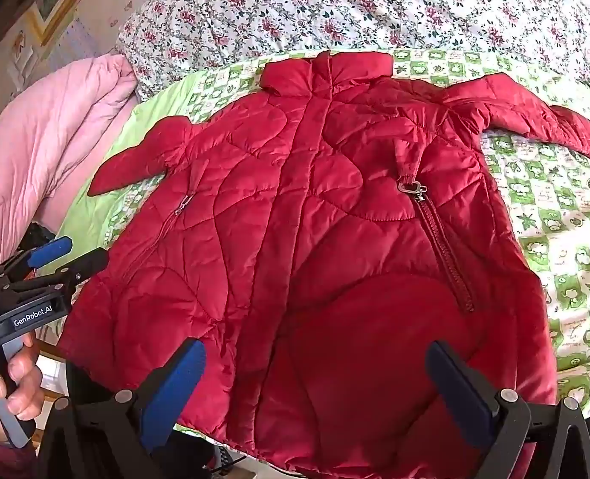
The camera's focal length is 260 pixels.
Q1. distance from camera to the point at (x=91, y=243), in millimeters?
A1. Close to 439 millimeters.

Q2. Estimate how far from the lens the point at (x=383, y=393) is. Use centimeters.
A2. Maybe 14 centimeters.

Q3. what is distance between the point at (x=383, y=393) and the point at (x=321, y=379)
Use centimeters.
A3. roughly 5 centimeters

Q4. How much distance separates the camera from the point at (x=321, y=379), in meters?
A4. It's about 0.17 meters away.

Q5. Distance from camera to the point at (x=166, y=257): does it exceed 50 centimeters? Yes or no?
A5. No.

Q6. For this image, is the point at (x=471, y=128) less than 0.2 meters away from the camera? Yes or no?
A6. No.

